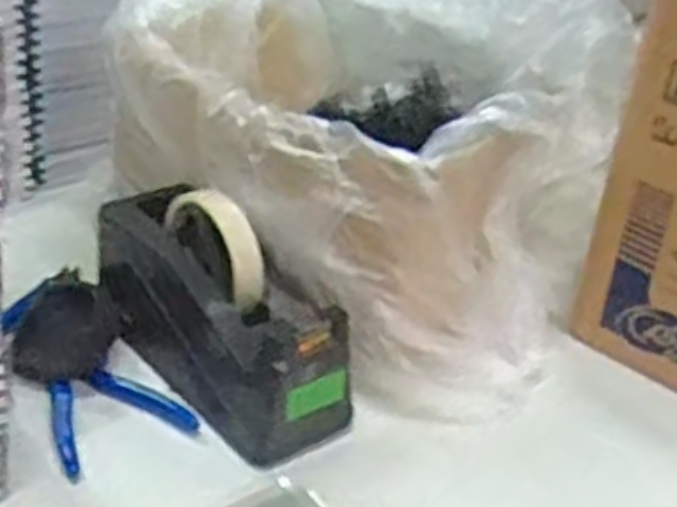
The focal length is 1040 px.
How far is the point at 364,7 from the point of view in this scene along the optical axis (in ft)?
2.880

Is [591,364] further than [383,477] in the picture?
Yes

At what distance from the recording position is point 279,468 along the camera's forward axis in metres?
0.620

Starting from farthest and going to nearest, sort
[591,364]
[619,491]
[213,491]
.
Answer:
[591,364] > [619,491] > [213,491]

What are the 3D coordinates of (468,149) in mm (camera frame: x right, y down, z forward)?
(84, -67, 674)

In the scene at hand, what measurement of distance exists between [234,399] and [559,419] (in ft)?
0.711

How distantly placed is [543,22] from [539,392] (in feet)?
0.840

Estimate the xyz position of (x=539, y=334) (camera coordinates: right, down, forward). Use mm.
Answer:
(140, 56, 725)

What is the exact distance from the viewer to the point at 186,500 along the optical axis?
59.6 cm

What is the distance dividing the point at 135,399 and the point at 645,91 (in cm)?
38.2

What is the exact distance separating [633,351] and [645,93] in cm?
18.5

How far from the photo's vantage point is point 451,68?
0.856m

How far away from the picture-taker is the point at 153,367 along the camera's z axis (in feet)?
2.277

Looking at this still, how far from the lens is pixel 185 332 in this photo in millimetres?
659

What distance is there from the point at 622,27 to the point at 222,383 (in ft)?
1.222

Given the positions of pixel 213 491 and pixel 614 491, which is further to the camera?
pixel 614 491

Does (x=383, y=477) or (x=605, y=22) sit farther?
(x=605, y=22)

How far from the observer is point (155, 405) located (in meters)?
0.660

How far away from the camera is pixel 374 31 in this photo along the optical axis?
2.901 ft

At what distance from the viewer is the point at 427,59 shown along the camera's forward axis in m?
0.866

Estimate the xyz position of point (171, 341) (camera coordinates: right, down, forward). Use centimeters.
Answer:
(-10.9, 5.7, 67.6)

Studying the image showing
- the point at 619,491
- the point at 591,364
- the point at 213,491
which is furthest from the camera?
the point at 591,364

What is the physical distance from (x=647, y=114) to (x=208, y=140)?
0.927ft
